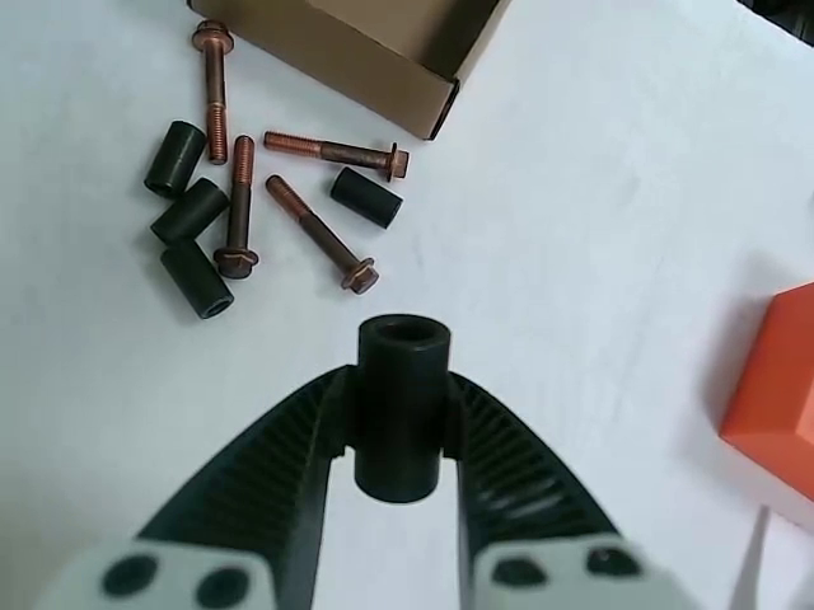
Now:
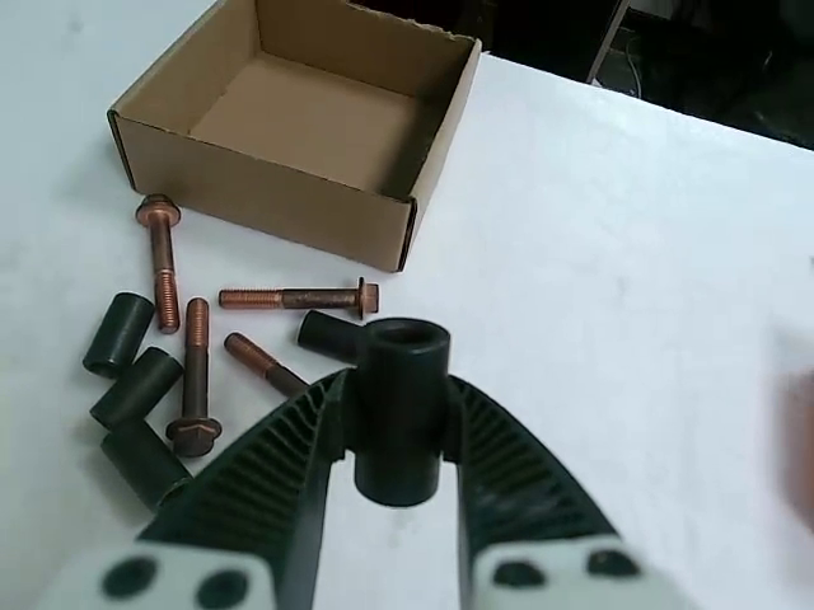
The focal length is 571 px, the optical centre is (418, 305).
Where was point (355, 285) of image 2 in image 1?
[388, 149]
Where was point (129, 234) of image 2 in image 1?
[184, 55]
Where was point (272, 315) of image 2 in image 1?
[310, 163]
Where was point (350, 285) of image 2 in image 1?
[384, 148]
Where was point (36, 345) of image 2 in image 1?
[102, 154]
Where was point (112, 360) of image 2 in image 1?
[169, 184]
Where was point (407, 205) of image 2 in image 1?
[451, 84]
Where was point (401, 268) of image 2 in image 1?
[433, 137]
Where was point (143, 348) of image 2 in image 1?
[195, 177]
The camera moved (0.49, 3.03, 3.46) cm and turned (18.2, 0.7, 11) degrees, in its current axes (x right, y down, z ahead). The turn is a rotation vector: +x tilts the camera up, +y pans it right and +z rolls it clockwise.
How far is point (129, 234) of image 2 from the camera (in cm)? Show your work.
Match in image 1: (184, 55)
Lens distortion: small
With the camera's turn undone = (184, 55) rotated by (-18.2, -0.7, -11) degrees = (168, 294)
Disparity in y = 294 - 234 = 60 px
Pixels from centre = 294 - 305 = -11 px
Depth = (focal length * move down - pixels from centre * move ahead) / disparity = (571 * 3.03 - (-11) * 3.46) / 60 = (1730.13 - (-38.06)) / 60 = 1768.19 / 60 = 29.5 cm
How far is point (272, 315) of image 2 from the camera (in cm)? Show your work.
Match in image 1: (310, 163)
Lens distortion: small
With the camera's turn undone = (310, 163) rotated by (-18.2, -0.7, -11) degrees = (298, 369)
Disparity in y = 369 - 315 = 54 px
Pixels from centre = 369 - 305 = 64 px
Depth = (focal length * move down - pixels from centre * move ahead) / disparity = (571 * 3.03 - 64 * 3.46) / 54 = (1730.13 - 221.44) / 54 = 1508.69 / 54 = 27.9 cm
